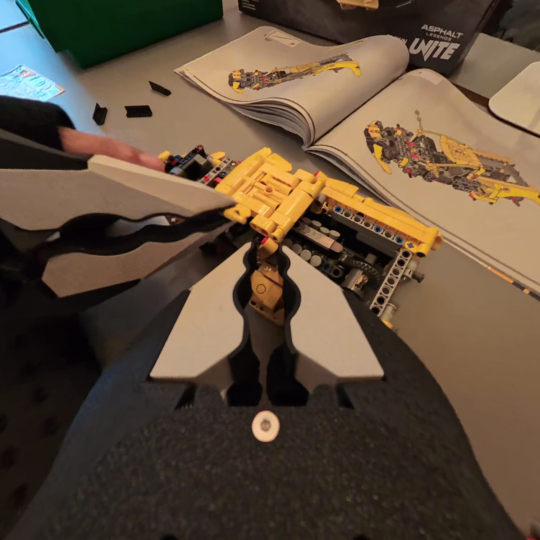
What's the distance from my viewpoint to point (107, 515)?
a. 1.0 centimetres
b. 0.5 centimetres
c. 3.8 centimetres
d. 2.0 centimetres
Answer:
c
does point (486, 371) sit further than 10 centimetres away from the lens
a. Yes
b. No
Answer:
a
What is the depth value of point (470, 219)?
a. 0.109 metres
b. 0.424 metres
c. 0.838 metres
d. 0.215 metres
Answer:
d
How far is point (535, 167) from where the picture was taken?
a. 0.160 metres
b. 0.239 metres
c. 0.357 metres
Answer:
b
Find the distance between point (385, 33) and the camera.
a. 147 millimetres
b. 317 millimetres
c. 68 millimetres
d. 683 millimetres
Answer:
b
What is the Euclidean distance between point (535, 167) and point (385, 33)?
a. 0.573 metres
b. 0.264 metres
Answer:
b
